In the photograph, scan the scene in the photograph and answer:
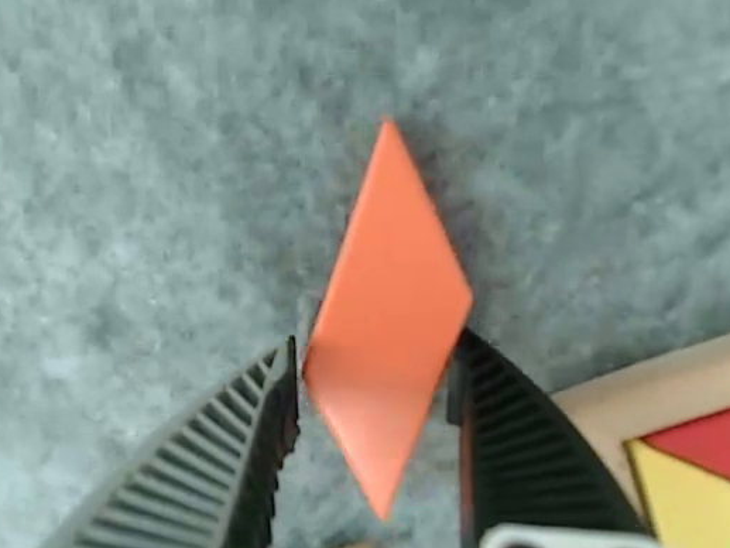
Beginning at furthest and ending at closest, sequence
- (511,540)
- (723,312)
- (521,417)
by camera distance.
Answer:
1. (723,312)
2. (521,417)
3. (511,540)

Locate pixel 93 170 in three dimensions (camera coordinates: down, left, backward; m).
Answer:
(-0.019, 0.049, -0.117)

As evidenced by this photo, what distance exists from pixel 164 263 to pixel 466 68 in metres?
0.07

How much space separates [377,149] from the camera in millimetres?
109

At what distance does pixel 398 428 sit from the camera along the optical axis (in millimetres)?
119

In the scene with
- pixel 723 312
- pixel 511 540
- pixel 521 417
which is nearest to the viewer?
pixel 511 540

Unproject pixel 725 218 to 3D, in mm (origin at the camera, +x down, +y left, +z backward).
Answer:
(-10, -66, -118)

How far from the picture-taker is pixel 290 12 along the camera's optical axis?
0.11 meters

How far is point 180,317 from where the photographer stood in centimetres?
12.4

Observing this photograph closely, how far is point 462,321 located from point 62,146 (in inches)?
3.09

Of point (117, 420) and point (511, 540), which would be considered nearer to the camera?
point (511, 540)

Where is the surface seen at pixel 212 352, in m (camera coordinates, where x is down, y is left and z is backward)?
(0.016, 0.030, -0.126)

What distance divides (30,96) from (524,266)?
94mm

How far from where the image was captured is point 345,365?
0.381 feet

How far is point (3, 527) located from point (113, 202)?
7.7 centimetres

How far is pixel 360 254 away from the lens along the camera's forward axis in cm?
11.1

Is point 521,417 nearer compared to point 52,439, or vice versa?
point 521,417

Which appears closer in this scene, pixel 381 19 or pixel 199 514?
pixel 199 514

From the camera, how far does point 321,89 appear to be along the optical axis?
4.41 inches

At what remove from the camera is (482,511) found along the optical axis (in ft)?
0.27

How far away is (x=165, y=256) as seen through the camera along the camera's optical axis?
0.12 m

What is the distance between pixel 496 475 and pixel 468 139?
0.06 m

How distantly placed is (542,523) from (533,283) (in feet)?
0.17
